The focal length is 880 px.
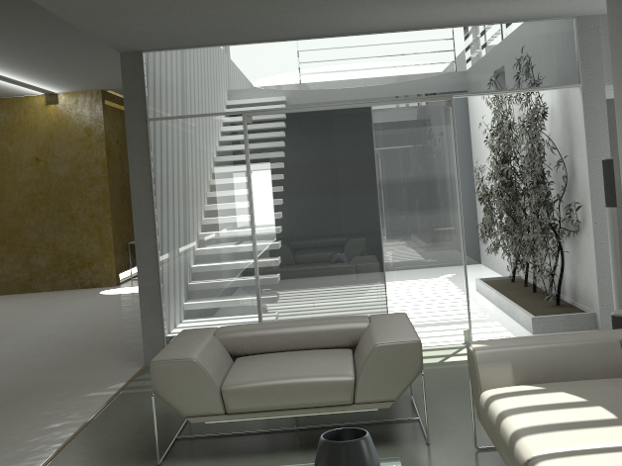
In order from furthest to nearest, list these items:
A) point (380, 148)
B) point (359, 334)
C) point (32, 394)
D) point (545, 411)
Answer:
point (380, 148)
point (32, 394)
point (359, 334)
point (545, 411)

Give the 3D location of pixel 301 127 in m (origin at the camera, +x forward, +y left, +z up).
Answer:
(7.41, 0.08, 0.90)

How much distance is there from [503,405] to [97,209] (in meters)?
11.8

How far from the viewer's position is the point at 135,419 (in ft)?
19.4

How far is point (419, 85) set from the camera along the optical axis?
24.3 feet

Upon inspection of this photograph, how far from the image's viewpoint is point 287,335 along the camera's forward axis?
5.52 metres

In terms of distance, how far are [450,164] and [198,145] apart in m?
2.15

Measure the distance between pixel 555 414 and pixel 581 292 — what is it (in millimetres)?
4563

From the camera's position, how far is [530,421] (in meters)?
3.59

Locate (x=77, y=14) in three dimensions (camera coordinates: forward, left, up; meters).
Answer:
(5.77, 1.55, 1.45)

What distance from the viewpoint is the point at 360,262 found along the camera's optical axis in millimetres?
7464

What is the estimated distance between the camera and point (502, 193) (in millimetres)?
8943

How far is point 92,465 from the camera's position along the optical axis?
16.3 ft

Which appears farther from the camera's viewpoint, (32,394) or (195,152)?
(195,152)

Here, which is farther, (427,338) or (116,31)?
(427,338)

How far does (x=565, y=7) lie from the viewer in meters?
6.89

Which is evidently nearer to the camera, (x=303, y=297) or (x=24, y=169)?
(x=303, y=297)

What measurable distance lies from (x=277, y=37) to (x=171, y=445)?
141 inches

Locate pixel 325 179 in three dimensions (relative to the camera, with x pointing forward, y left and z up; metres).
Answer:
(7.43, -0.12, 0.46)

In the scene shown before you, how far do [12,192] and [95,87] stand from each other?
7.51ft

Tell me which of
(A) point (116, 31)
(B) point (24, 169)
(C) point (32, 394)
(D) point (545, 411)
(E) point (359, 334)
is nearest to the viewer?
(D) point (545, 411)

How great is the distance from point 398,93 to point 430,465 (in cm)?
377

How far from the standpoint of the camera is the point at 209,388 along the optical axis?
4804 mm
